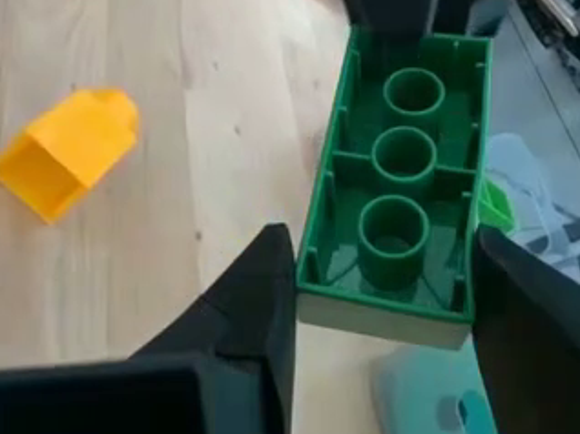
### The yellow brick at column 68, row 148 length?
roughly 5.9 cm

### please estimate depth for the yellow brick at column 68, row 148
roughly 21.5 cm

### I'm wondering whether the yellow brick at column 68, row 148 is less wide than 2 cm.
nope

